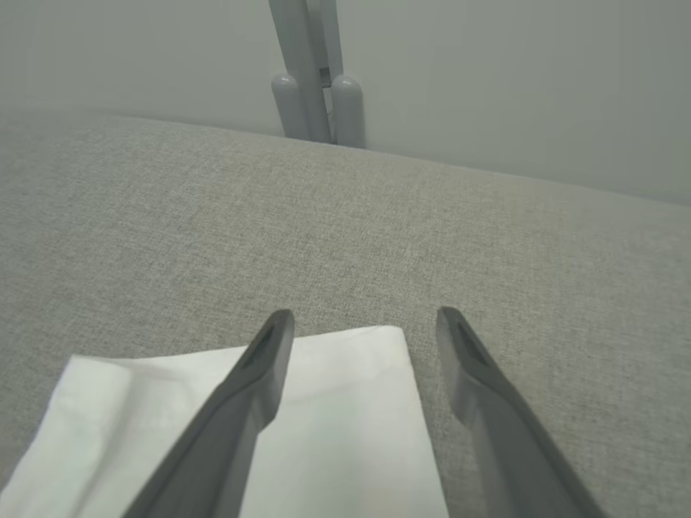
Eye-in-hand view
1. How much farther into the scene does point (19, 418) lie than point (665, 495)?
My estimate is 3.0 cm.
2. how much deeper in the frame is point (46, 324) than point (686, 463)
Point (46, 324) is farther by 5.0 cm.
3. Which has the lower depth value, point (5, 143) or point (664, 487)?
It looks like point (664, 487) is nearer.
4. Let me know the depth of point (616, 496).
It's roughly 9.7 cm from the lens.
5. What is the Euclidean distance between point (5, 143) and point (664, 487)?
41.0 cm or so.
6. How far do you reckon point (686, 463) is from point (46, 324)?
Approximately 24.2 cm.
